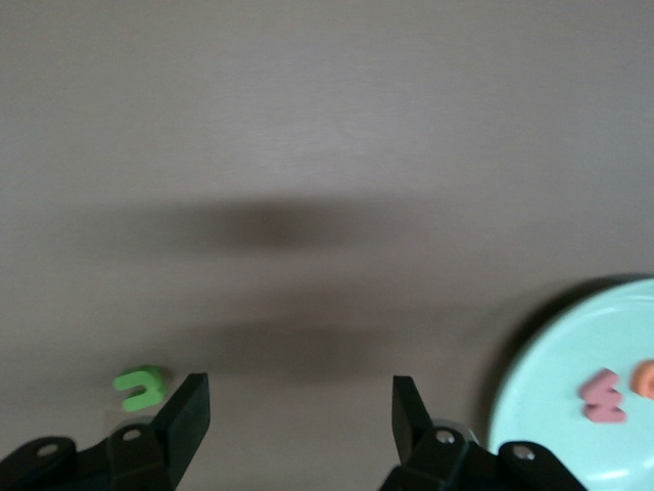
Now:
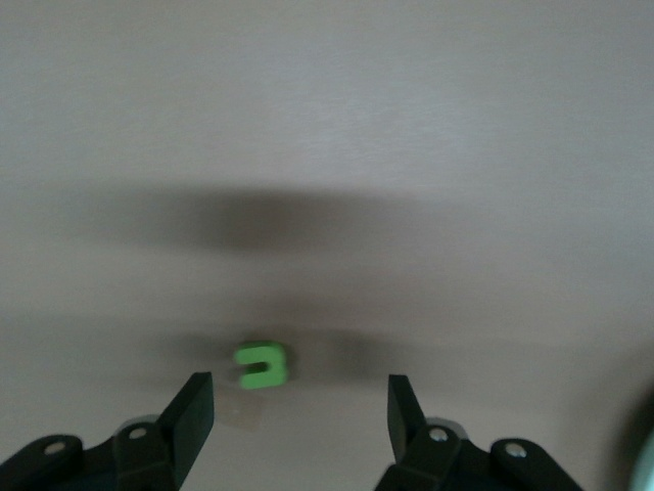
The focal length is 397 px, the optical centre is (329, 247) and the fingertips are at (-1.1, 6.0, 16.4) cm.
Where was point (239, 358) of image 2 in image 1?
[116, 385]
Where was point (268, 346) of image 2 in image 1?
[144, 370]
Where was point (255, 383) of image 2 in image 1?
[135, 405]
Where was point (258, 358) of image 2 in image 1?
[134, 383]
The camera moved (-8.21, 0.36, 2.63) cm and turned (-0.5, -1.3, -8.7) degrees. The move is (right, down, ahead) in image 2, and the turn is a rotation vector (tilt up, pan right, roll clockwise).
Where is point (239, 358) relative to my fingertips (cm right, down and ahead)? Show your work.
Same point in image 1: (116, 385)
Lens distortion: small
With the camera's turn undone = (116, 385) rotated by (0.5, 1.3, 8.7) degrees = (110, 347)
Disparity in x = 110 - 239 = -129 px
Pixels from centre = 110 - 329 = -219 px
Depth = (focal length × move right - pixels from centre × move ahead) / disparity = (397 × (-8.21) - (-219) × 2.63) / (-129) = (-3259.37 - (-575.97)) / (-129) = -2683.4 / (-129) = 20.8 cm
Right of the camera = (x - centre x) × depth / focal length = (239 - 329) × 20.8 / 397 = -4.7 cm
Down from the camera = (y - centre y) × depth / focal length = (358 - 247) × 20.8 / 397 = 5.8 cm
Offset = (right, down, depth) - fingertips = (-4.7, 5.8, 20.8) - (-1.1, 6.0, 16.4) = (-3.6, -0.2, 4.4) cm
Between the fingers? no
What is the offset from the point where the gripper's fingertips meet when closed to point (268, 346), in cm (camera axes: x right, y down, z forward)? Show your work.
Same point in image 1: (144, 370)
Lens distortion: small
With the camera's turn undone = (144, 370) rotated by (0.5, 1.3, 8.7) degrees = (139, 337)
Disparity in x = 139 - 268 = -129 px
Pixels from centre = 139 - 329 = -190 px
Depth = (focal length × move right - pixels from centre × move ahead) / disparity = (397 × (-8.21) - (-190) × 2.63) / (-129) = (-3259.37 - (-499.7)) / (-129) = -2759.67 / (-129) = 21.4 cm
Right of the camera = (x - centre x) × depth / focal length = (268 - 329) × 21.4 / 397 = -3.3 cm
Down from the camera = (y - centre y) × depth / focal length = (346 - 247) × 21.4 / 397 = 5.3 cm
Offset = (right, down, depth) - fingertips = (-3.3, 5.3, 21.4) - (-1.1, 6.0, 16.4) = (-2.2, -0.7, 5.0) cm
Between the fingers? no
